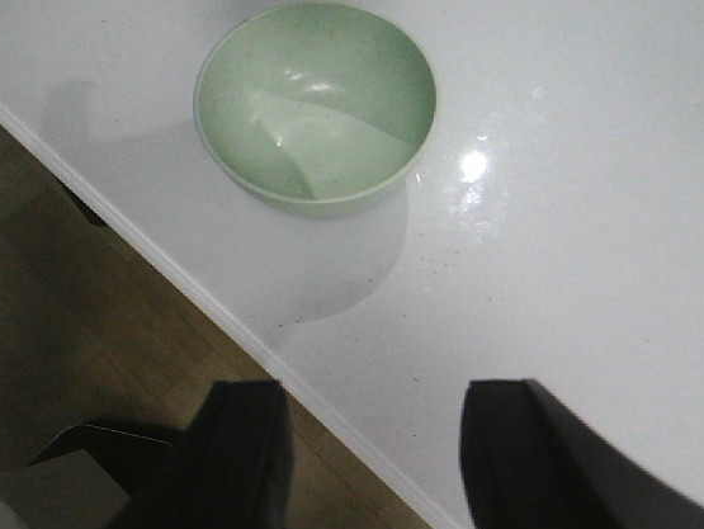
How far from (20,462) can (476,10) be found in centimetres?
104.2

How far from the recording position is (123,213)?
38.9 cm

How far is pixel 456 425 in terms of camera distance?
341 millimetres

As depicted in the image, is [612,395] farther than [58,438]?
No

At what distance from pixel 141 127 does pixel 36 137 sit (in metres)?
0.066

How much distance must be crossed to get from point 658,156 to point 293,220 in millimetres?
244

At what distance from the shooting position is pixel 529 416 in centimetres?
9.6

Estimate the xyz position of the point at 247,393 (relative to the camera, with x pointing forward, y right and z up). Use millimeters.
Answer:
(101, -17, -21)

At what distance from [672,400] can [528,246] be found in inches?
4.59

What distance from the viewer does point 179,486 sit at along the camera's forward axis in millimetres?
82

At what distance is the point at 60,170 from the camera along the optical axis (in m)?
0.401

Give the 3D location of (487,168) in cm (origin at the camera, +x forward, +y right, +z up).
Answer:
(40.6, 8.9, 6.3)

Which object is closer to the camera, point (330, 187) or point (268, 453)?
point (268, 453)

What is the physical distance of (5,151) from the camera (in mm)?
1319

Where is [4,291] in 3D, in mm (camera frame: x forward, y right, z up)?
(1202, -657, -50)

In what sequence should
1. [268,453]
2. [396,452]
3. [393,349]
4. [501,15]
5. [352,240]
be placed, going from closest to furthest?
[268,453] < [396,452] < [393,349] < [352,240] < [501,15]

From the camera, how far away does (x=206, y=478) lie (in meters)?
0.083

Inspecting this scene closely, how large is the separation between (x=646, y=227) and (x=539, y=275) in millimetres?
78

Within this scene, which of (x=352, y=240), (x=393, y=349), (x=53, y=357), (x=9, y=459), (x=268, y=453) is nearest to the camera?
(x=268, y=453)

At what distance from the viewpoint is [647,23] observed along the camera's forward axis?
45.7 centimetres

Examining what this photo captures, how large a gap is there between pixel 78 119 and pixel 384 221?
213 mm

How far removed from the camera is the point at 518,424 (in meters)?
0.094

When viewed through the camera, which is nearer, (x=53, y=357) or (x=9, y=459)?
(x=9, y=459)
